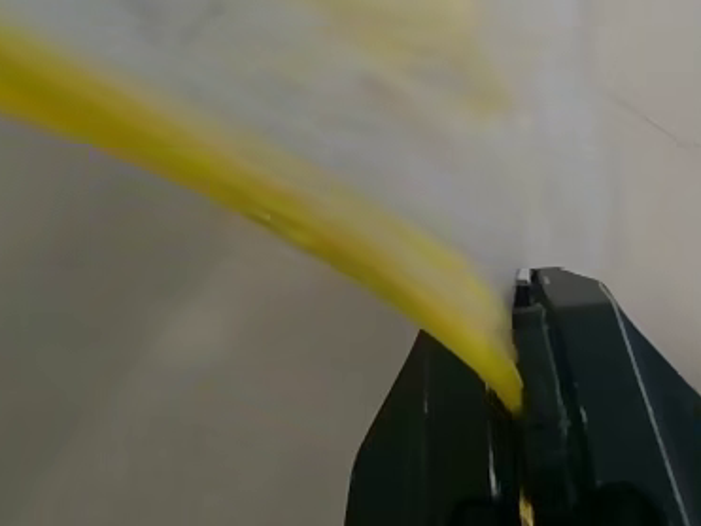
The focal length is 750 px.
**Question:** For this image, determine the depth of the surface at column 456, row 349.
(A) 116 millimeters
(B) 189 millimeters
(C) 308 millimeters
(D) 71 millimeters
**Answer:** D

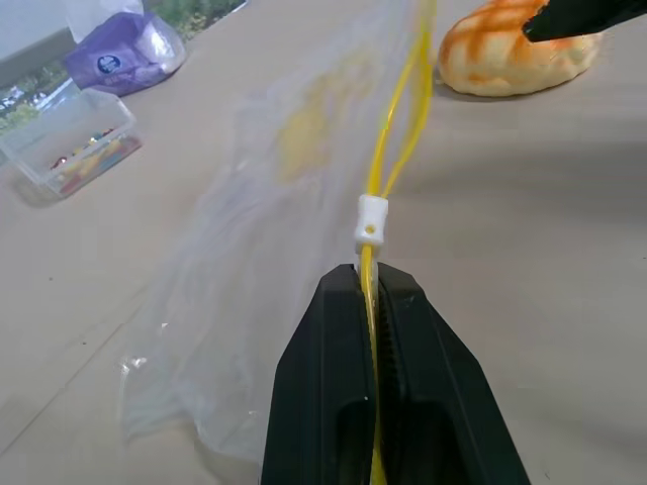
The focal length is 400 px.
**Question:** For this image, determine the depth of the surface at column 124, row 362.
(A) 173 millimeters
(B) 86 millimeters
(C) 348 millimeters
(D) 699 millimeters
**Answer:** A

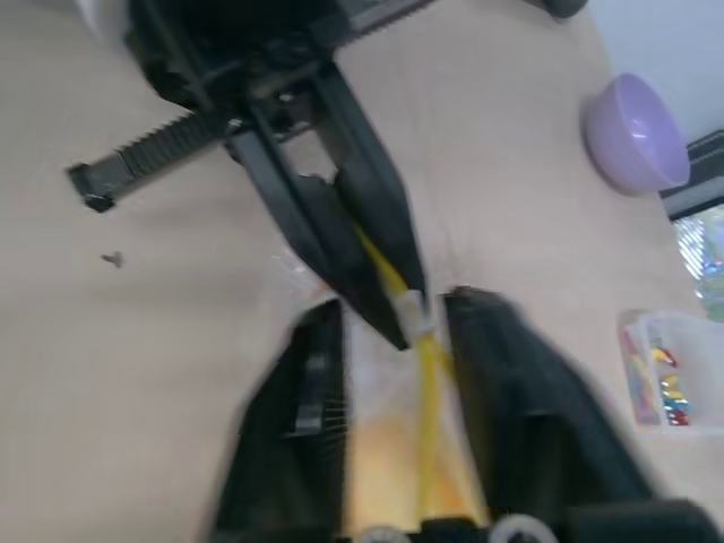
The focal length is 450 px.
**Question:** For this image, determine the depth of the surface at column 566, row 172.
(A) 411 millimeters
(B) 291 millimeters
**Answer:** A

